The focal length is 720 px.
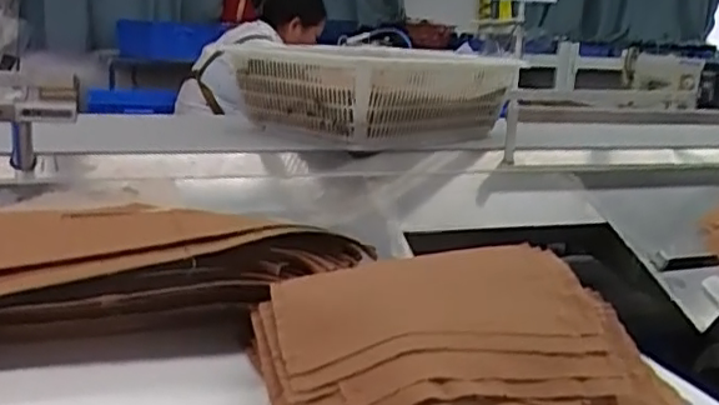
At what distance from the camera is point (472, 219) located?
1079 millimetres

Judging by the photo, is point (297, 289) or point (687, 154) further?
point (687, 154)

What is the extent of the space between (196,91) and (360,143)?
1198mm

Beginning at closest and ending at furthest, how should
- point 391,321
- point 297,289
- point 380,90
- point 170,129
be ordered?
point 391,321, point 297,289, point 380,90, point 170,129

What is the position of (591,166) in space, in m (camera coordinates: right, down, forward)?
(0.392, -0.060, 1.229)

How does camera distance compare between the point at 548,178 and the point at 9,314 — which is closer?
the point at 9,314

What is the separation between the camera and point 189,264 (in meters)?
0.589

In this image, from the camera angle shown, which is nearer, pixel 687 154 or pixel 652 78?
pixel 687 154

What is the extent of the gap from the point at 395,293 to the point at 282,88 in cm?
66.4

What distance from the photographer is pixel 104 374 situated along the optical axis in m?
0.539

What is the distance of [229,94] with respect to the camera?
2.184 meters

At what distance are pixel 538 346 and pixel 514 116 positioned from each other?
0.701 meters

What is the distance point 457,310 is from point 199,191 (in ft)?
1.856

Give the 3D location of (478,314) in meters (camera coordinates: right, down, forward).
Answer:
(0.083, 0.077, 0.503)

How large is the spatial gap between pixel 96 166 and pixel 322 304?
1.799 feet

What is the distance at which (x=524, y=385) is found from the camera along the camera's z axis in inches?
18.59

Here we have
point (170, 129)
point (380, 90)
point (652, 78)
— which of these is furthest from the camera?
point (652, 78)

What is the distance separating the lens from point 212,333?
2.047ft

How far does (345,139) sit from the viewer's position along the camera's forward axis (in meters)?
1.070

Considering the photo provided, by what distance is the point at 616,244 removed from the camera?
103.2 cm

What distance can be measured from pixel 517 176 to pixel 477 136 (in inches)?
7.87

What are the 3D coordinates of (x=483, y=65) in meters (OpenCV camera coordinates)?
(0.210, -0.231, 1.223)

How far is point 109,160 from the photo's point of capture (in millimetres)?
926
